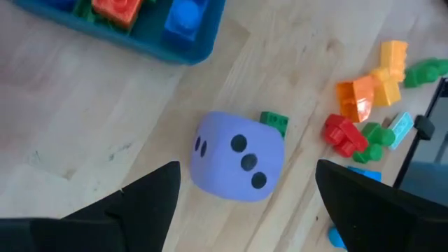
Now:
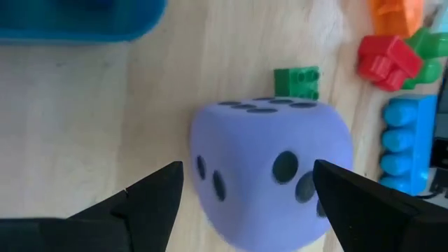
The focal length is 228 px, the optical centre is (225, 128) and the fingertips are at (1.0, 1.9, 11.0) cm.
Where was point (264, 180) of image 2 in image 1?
[226, 145]
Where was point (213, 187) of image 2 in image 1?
[199, 151]
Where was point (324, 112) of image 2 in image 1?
[274, 132]
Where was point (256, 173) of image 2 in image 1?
[222, 140]
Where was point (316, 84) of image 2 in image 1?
[285, 127]
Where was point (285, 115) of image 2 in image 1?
[249, 122]
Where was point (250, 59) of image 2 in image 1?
[248, 99]
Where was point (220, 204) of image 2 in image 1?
[200, 159]
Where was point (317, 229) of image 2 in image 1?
[250, 193]
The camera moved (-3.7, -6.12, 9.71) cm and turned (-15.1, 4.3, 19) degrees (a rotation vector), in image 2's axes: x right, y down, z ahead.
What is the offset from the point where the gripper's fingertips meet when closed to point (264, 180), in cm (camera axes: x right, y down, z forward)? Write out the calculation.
In image 1: (226, 145)
Lens distortion: small
Corrected for the turn = (226, 145) rotated by (15.1, -4.3, -19) degrees = (204, 87)
Shift in y = 87 - 180 = -93 px
Pixels from centre = 87 - 128 = -41 px
Depth = (focal length * move down - pixels from centre * move ahead) / shift = (228 * (-6.12) - (-41) * 9.71) / (-93) = (-1395.36 - (-398.11)) / (-93) = -997.25 / (-93) = 10.7 cm
Right of the camera = (x - centre x) * depth / focal length = (264 - 225) * 10.7 / 228 = 1.8 cm
Down from the camera = (y - centre y) * depth / focal length = (180 - 128) * 10.7 / 228 = 2.4 cm
From the fingertips = (right, down, depth) - fingertips = (1.8, 2.4, 10.7) - (1.0, 1.9, 11.0) = (0.8, 0.5, -0.3) cm
Would closing now pinch that exact spot? yes
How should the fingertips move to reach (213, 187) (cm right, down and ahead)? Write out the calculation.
In image 1: (199, 151)
Lens distortion: small
Corrected for the turn = (199, 151) rotated by (15.1, -4.3, -19) degrees = (181, 102)
Shift in y = 102 - 187 = -85 px
Pixels from centre = 102 - 128 = -26 px
Depth = (focal length * move down - pixels from centre * move ahead) / shift = (228 * (-6.12) - (-26) * 9.71) / (-85) = (-1395.36 - (-252.46)) / (-85) = -1142.9 / (-85) = 13.4 cm
Right of the camera = (x - centre x) * depth / focal length = (213 - 225) * 13.4 / 228 = -0.7 cm
Down from the camera = (y - centre y) * depth / focal length = (187 - 128) * 13.4 / 228 = 3.5 cm
From the fingertips = (right, down, depth) - fingertips = (-0.7, 3.5, 13.4) - (1.0, 1.9, 11.0) = (-1.7, 1.6, 2.4) cm
Would closing now pinch that exact spot? no
